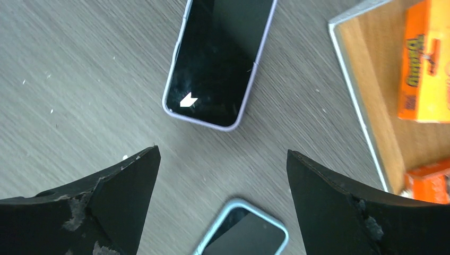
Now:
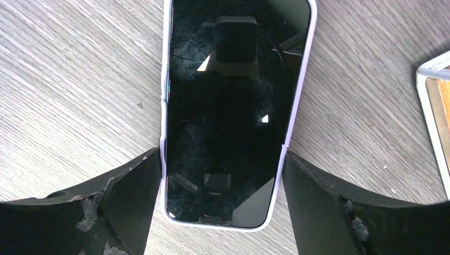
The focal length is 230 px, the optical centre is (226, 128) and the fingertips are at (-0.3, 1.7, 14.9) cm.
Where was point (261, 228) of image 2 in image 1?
[232, 128]
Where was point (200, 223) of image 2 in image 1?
[188, 117]
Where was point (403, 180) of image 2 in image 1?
[330, 103]
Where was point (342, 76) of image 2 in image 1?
[287, 23]
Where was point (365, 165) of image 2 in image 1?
[305, 88]
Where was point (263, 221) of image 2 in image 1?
[233, 122]
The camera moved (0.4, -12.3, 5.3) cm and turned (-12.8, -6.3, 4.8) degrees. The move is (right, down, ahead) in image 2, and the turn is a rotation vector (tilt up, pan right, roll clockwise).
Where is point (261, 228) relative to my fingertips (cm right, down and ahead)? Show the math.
Same point in image 1: (232, 128)
Lens distortion: small
Corrected for the turn = (232, 128) rotated by (12.8, 6.3, -4.8) degrees = (256, 74)
Disparity in y = 74 - 228 = -154 px
Pixels from centre = 74 - 128 = -54 px
Depth = (focal length * move down - pixels from centre * move ahead) / disparity = (230 * (-12.3) - (-54) * 5.3) / (-154) = (-2829 - (-286.2)) / (-154) = -2542.8 / (-154) = 16.5 cm
Right of the camera = (x - centre x) * depth / focal length = (261 - 226) * 16.5 / 230 = 2.5 cm
Down from the camera = (y - centre y) * depth / focal length = (228 - 128) * 16.5 / 230 = 7.2 cm
Offset = (right, down, depth) - fingertips = (2.5, 7.2, 16.5) - (-0.3, 1.7, 14.9) = (2.8, 5.5, 1.6) cm
Is that point where the fingertips would close? no
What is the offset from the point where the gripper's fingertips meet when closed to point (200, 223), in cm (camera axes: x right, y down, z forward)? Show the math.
Same point in image 1: (188, 117)
Lens distortion: small
Corrected for the turn = (188, 117) rotated by (12.8, 6.3, -4.8) degrees = (210, 67)
Disparity in y = 67 - 223 = -156 px
Pixels from centre = 67 - 128 = -61 px
Depth = (focal length * move down - pixels from centre * move ahead) / disparity = (230 * (-12.3) - (-61) * 5.3) / (-156) = (-2829 - (-323.3)) / (-156) = -2505.7 / (-156) = 16.1 cm
Right of the camera = (x - centre x) * depth / focal length = (200 - 226) * 16.1 / 230 = -1.8 cm
Down from the camera = (y - centre y) * depth / focal length = (223 - 128) * 16.1 / 230 = 6.7 cm
Offset = (right, down, depth) - fingertips = (-1.8, 6.7, 16.1) - (-0.3, 1.7, 14.9) = (-1.5, 5.0, 1.2) cm
Is that point where the fingertips would close? no
